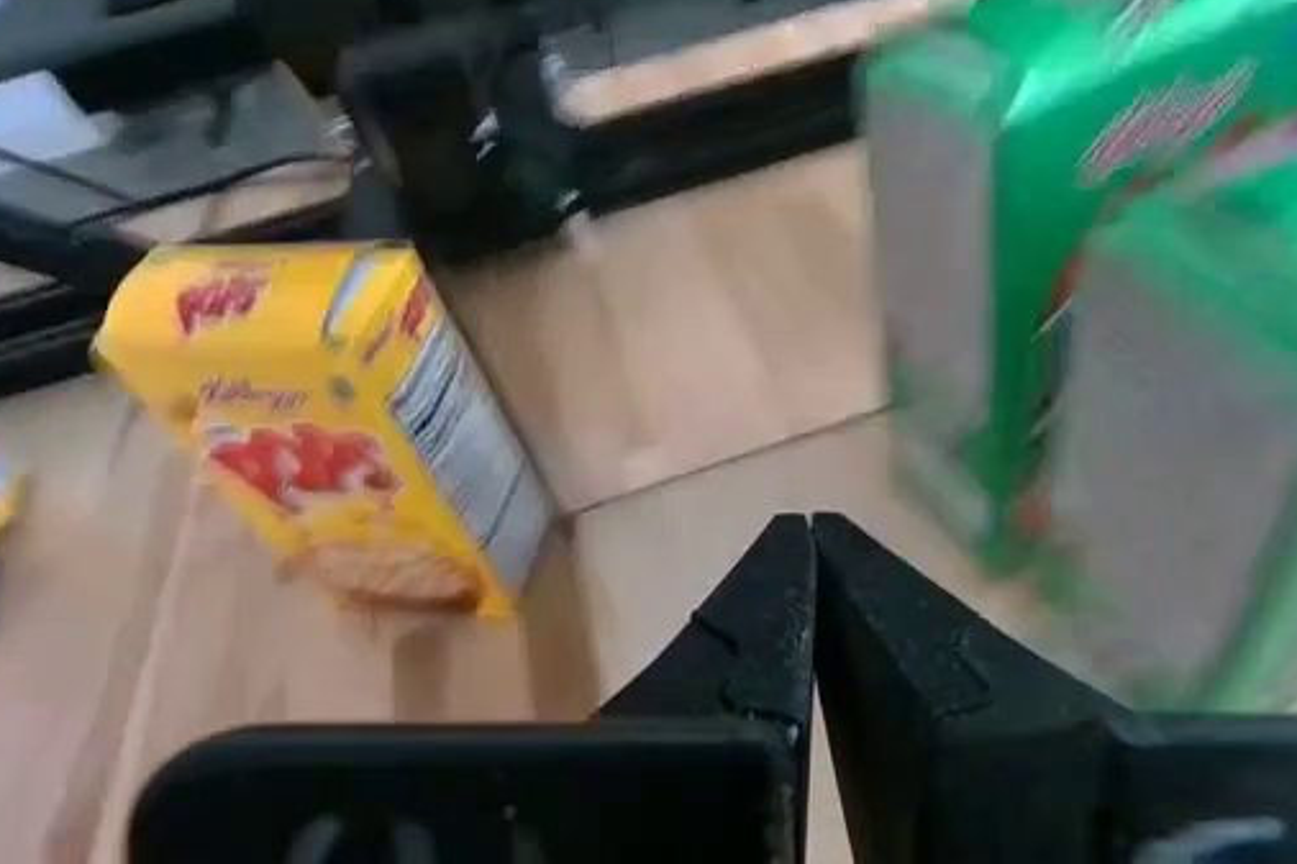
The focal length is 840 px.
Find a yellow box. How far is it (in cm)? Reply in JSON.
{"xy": [288, 349], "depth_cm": 19.7}
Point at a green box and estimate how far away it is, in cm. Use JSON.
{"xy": [1295, 467], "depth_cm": 9.0}
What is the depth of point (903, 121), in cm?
14.4
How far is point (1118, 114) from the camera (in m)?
0.131
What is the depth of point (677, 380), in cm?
34.6
